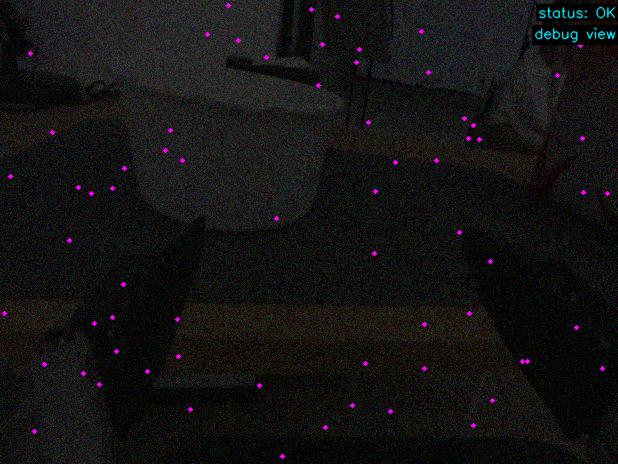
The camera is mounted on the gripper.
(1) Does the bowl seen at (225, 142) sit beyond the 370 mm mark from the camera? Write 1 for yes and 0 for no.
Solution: 0
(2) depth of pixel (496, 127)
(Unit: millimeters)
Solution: 1914 mm
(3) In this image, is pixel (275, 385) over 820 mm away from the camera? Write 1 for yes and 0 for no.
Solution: 1
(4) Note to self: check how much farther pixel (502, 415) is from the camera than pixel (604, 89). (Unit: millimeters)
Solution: 820 mm
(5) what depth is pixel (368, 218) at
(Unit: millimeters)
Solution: 383 mm
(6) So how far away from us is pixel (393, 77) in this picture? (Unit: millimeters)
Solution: 2734 mm
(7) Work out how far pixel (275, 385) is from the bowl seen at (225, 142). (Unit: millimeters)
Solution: 1078 mm
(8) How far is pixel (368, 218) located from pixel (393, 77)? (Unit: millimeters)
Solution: 2645 mm
